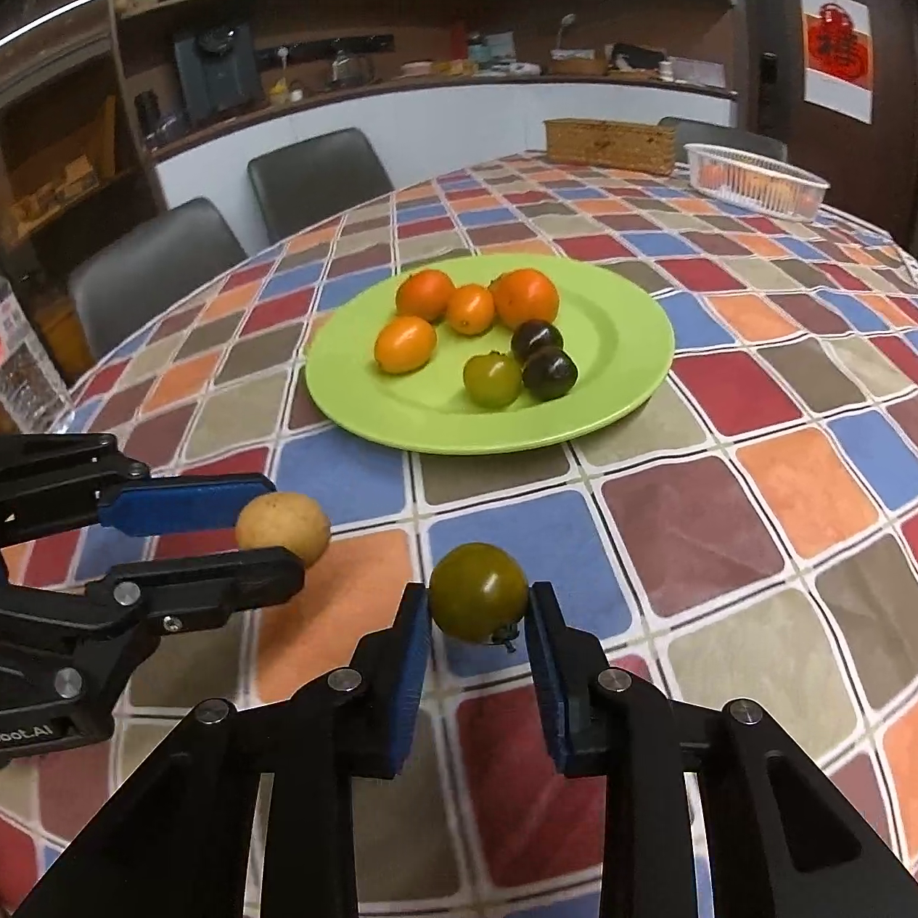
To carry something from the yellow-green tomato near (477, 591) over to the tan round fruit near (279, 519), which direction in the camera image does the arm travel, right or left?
left
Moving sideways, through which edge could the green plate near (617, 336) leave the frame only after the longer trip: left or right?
left
